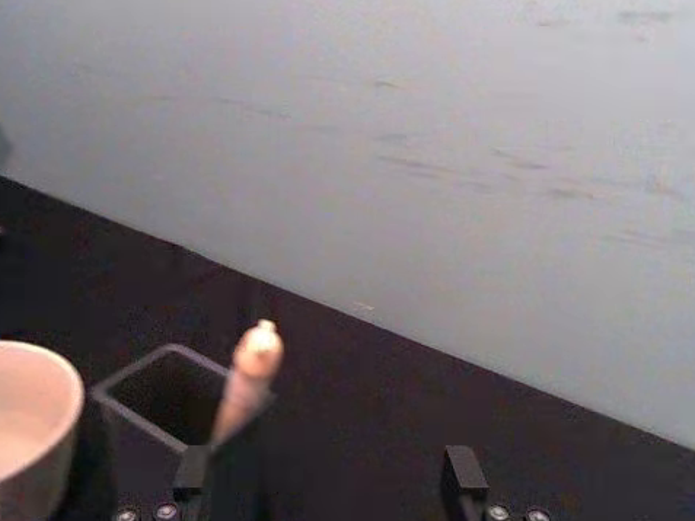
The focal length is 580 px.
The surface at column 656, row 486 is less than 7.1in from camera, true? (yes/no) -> no
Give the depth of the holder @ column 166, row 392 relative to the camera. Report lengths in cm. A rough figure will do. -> 28cm from the camera.
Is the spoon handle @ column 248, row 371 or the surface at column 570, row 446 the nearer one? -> It's the spoon handle @ column 248, row 371.
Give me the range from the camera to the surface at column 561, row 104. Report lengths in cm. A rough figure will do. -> Approximately 42cm.
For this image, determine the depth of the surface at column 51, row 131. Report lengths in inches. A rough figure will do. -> The camera is 29in from the surface at column 51, row 131.
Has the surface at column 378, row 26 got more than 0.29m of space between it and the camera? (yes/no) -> yes
